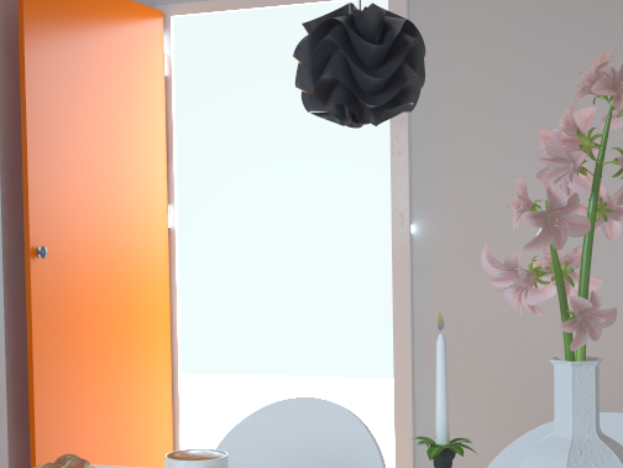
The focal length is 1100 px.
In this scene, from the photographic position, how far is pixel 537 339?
151 inches

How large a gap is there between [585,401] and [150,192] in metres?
3.01

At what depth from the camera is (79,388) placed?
360 centimetres

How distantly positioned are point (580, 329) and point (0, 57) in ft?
8.71

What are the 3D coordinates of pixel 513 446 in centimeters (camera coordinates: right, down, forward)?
(32, 34, 176)

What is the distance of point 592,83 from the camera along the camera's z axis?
122cm

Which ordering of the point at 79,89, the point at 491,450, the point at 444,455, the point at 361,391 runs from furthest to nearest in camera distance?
the point at 361,391 → the point at 491,450 → the point at 79,89 → the point at 444,455

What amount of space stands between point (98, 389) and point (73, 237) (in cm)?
54

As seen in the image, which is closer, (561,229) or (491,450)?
(561,229)

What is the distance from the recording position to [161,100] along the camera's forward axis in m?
4.16

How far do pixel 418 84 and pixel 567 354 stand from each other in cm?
42

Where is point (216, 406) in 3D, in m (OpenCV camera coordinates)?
(-1.28, 2.34, 14.73)

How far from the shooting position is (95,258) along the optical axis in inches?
146

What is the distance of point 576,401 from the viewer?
1.22 metres

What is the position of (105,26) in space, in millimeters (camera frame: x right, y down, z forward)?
(-715, -717, 3809)

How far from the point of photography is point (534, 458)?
1.22 m

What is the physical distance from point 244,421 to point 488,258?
3.04ft

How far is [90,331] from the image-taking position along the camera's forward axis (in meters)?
3.67

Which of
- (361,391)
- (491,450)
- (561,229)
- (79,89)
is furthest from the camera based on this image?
(361,391)

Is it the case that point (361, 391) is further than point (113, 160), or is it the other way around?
point (361, 391)

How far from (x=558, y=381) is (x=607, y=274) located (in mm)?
2645

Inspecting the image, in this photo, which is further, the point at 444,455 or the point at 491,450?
the point at 491,450

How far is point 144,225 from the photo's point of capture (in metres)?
4.02
